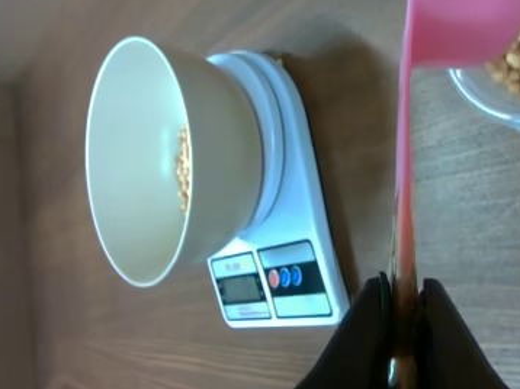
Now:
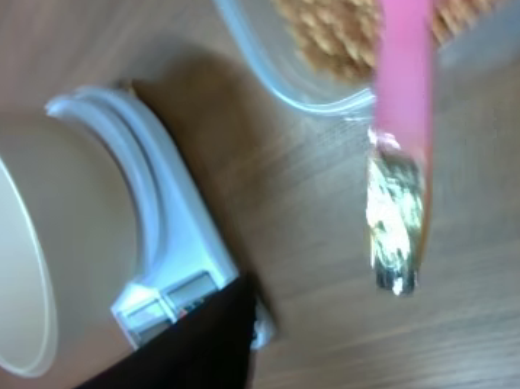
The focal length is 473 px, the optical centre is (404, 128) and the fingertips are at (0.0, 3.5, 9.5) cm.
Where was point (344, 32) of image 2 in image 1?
out of view
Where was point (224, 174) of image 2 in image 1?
[345, 155]
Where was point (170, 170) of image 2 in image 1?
[299, 138]
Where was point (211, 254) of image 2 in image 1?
[316, 225]
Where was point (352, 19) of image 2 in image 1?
out of view
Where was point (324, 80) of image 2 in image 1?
[504, 89]
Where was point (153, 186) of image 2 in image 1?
[282, 148]
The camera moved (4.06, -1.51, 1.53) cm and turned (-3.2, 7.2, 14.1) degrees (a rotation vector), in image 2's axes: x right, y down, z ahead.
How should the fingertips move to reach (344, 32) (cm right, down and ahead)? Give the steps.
Same point in image 1: out of view, so can't triangulate
Depth by eye ≈ 17.9 cm
Right of the camera = (x - centre x) · depth / focal length = (344 - 404) · 17.9 / 473 = -2.3 cm
Down from the camera = (y - centre y) · depth / focal length = (32 - 128) · 17.9 / 473 = -3.6 cm
Offset = (right, down, depth) - fingertips = (-2.3, -3.6, 17.9) - (0.0, 3.5, 9.5) = (-2.3, -7.1, 8.4) cm
Between the fingers? no
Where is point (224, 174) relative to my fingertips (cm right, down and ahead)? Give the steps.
Same point in image 1: (345, 155)
Lens distortion: small
Corrected for the turn = (345, 155) rotated by (3.2, -7.2, -14.1) degrees = (290, 150)
Disparity in x = 290 - 224 = 66 px
Pixels from centre = 290 - 404 = -114 px
Depth = (focal length · move right - pixels from centre · move ahead) / disparity = (473 · 4.06 - (-114) · 1.53) / 66 = (1920.38 - (-174.42)) / 66 = 2094.8 / 66 = 31.7 cm
Right of the camera = (x - centre x) · depth / focal length = (224 - 404) · 31.7 / 473 = -12.1 cm
Down from the camera = (y - centre y) · depth / focal length = (174 - 128) · 31.7 / 473 = 3.1 cm
Offset = (right, down, depth) - fingertips = (-12.1, 3.1, 31.7) - (0.0, 3.5, 9.5) = (-12.1, -0.4, 22.2) cm
Between the fingers? no
